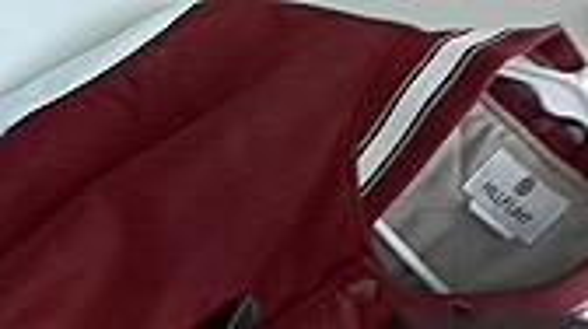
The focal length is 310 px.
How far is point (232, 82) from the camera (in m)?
0.226
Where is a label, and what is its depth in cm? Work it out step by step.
Position in the image: (516, 204)
Endpoints: (491, 227), (532, 175)
Size in the image = √((532 − 491)² + (227 − 175)²) = 66 px
Real size ≈ 4.1 cm
Depth = focal length × real size ÷ size in the image = 310 × 4.1 ÷ 66 = 19.3 cm
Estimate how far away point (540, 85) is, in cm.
19.1
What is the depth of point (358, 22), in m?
0.215
